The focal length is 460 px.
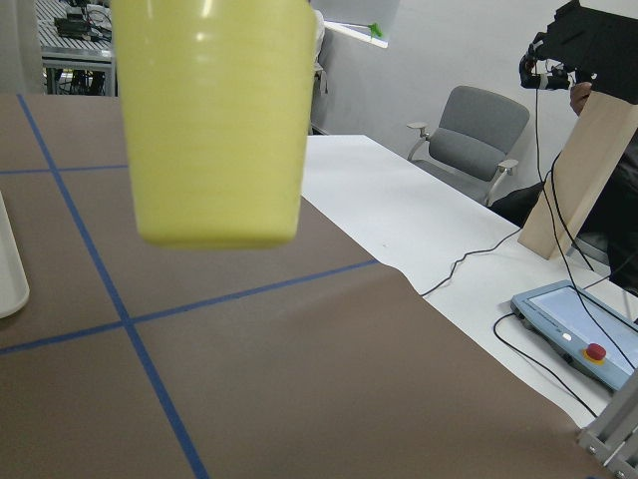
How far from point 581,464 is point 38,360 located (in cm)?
57.0

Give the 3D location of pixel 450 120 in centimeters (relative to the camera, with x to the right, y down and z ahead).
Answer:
(73.3, -66.5, 260.3)

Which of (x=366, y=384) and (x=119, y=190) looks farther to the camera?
(x=119, y=190)

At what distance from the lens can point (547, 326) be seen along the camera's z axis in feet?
2.75

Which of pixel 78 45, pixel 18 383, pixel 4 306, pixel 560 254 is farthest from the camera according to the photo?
pixel 78 45

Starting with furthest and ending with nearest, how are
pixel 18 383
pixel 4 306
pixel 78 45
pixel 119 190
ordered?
pixel 78 45
pixel 119 190
pixel 4 306
pixel 18 383

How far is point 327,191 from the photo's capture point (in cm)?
120.7

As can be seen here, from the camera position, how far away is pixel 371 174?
1.39m

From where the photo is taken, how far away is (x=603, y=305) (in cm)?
94.5

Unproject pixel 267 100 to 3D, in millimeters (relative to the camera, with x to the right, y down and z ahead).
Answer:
(-19, -50, 169)

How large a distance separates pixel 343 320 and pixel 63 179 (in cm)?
52.3

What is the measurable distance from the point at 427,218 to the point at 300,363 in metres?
0.77

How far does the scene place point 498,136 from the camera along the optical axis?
96.37 inches

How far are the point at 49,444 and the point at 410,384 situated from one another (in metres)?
0.36

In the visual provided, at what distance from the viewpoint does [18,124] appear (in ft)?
2.95

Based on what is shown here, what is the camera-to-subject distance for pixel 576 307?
0.92m

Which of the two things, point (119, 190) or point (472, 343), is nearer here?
point (472, 343)

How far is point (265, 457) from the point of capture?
0.42 m

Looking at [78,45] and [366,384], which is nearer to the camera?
[366,384]

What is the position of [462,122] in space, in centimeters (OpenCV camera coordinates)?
(78.9, -64.4, 256.4)

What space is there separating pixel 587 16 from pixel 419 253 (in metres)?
0.64

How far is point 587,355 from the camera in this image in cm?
78.5

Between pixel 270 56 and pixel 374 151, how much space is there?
56.98 inches
